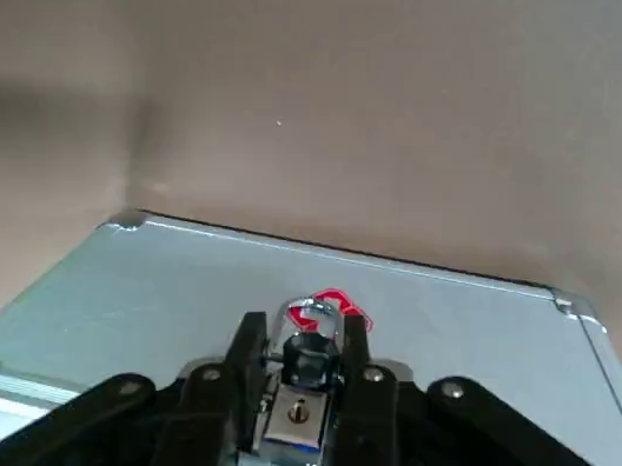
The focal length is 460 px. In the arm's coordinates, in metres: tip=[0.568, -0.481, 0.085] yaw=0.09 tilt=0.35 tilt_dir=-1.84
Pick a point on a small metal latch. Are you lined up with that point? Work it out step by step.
Small metal latch: at (296, 419)
Spot straight below the gripper: (306, 338)
Gap right in the picture: about 0.003 m
Gap up in the picture: about 0.004 m
Picture right, in the arm's axes = (cos(yaw), sin(yaw)) = (cos(0.09), sin(0.09)) = (0.996, 0.090)
Picture up, in the arm's axes = (-sin(yaw), cos(yaw)) = (-0.090, 0.996)
Move = gap right * picture right + gap up * picture up = 0.003 * (0.996, 0.090) + 0.004 * (-0.090, 0.996) = (0.003, 0.004) m
Goal = tip + move = (0.568, -0.481) + (0.003, 0.004) = (0.571, -0.477) m
Length of the move = sqrt(0.003^2 + 0.004^2) = 0.005 m
Lined up (within 0.02 m)? 0.005 < 0.02, so yes
